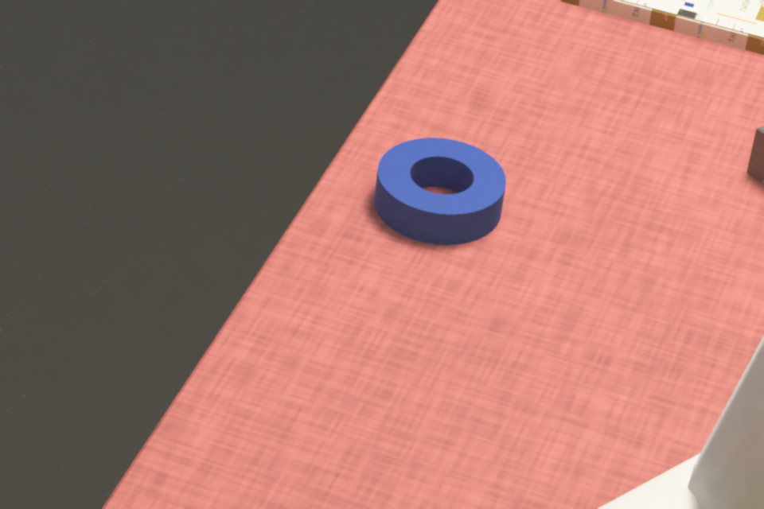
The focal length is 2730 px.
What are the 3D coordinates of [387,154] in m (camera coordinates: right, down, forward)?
(0.003, -0.050, 1.362)

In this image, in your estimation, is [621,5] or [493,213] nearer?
[493,213]

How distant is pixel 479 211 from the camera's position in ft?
4.376

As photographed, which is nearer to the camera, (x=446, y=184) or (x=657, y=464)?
(x=657, y=464)

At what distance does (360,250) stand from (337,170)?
0.066 m

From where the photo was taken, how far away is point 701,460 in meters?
0.926

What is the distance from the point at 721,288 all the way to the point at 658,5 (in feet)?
0.781

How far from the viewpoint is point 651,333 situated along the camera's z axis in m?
1.300

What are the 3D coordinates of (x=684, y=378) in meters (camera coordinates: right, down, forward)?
(0.141, 0.058, 1.276)

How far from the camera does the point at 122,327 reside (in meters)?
2.377

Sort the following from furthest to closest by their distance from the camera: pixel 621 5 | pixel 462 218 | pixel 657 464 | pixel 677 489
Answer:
pixel 621 5 → pixel 462 218 → pixel 657 464 → pixel 677 489

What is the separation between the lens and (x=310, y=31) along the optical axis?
2.779 m

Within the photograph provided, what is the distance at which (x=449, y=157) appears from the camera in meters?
1.366

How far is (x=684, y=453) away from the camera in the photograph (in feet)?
4.048

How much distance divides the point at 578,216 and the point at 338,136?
50.36 inches

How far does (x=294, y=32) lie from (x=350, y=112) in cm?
14.7

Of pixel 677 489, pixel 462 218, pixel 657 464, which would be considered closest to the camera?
pixel 677 489

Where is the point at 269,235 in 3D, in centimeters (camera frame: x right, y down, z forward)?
(-10.3, -1.7, 250.1)

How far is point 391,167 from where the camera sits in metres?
1.354

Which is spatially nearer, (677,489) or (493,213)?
(677,489)

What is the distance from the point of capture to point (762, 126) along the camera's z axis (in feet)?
4.587

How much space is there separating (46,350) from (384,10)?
0.654m

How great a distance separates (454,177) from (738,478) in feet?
1.621
